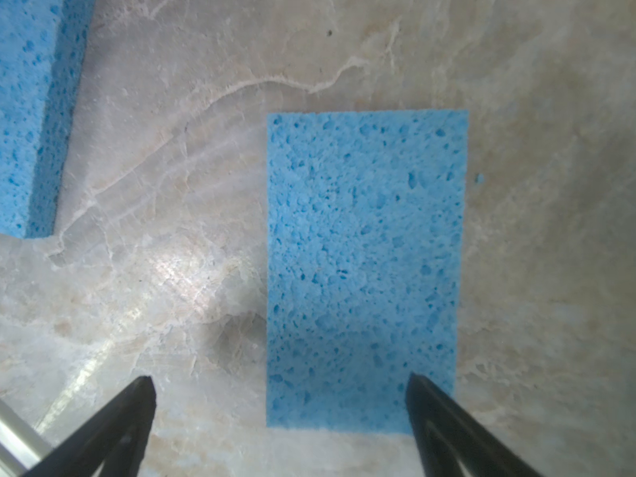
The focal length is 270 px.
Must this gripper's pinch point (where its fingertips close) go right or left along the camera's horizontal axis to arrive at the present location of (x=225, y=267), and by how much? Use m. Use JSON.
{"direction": "left", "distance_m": 0.028}

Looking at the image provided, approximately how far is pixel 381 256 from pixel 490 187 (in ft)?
0.19

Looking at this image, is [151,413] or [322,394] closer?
[151,413]

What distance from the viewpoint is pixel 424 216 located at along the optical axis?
11.0cm

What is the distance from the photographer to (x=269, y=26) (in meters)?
0.11

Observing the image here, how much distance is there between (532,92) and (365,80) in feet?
0.23

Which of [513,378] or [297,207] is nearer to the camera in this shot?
[297,207]

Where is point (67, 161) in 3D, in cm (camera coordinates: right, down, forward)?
(-11.8, -3.4, 11.0)

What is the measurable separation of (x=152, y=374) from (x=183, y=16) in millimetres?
155

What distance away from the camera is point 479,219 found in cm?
12.7

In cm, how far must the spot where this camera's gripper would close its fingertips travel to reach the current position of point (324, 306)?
3.4

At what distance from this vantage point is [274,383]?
4.27 inches

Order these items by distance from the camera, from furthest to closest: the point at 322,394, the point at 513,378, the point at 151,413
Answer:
1. the point at 513,378
2. the point at 322,394
3. the point at 151,413

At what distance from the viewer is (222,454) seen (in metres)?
0.12

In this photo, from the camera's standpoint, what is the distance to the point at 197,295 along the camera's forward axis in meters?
0.12

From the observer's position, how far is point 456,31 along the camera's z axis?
12.1 centimetres

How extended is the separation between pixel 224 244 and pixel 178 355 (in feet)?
0.18

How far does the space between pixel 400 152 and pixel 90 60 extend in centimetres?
14.2

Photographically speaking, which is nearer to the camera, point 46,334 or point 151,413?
point 151,413

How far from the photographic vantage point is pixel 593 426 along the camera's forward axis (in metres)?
0.14

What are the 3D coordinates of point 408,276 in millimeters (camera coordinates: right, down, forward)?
(34, 14, 111)

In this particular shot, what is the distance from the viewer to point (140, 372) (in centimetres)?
11.8

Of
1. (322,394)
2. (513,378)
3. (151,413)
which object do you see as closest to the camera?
(151,413)

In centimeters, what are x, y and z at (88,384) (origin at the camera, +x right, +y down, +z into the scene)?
(-11.3, 6.8, 11.7)

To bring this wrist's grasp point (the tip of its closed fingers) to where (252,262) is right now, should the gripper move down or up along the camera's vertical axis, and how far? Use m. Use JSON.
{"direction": "up", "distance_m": 0.040}

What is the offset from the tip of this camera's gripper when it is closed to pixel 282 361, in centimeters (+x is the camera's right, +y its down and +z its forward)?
(0.0, -0.3, 1.5)

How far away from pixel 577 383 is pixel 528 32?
0.464 feet
